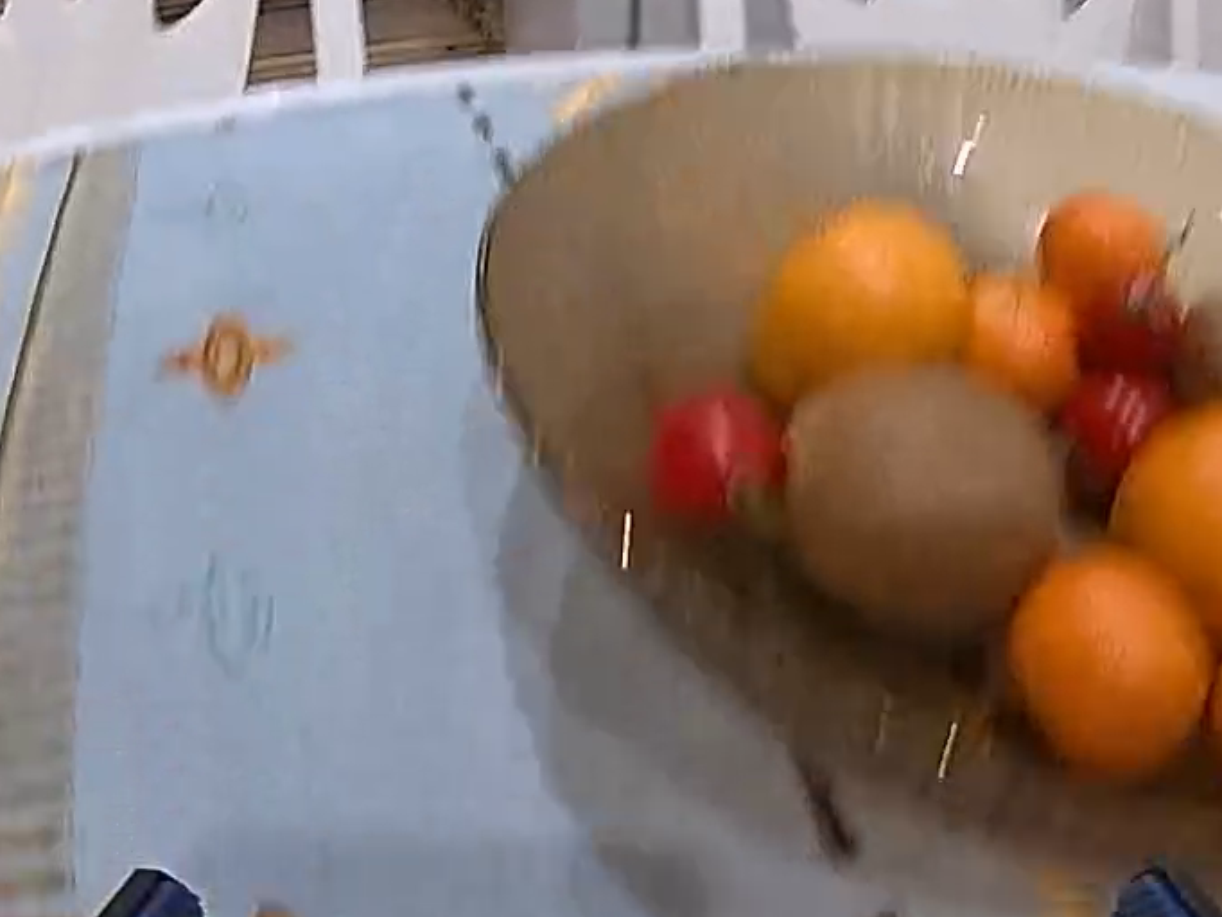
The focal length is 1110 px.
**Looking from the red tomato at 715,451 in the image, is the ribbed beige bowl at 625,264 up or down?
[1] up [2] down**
1

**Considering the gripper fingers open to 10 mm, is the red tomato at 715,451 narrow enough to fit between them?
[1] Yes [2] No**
2

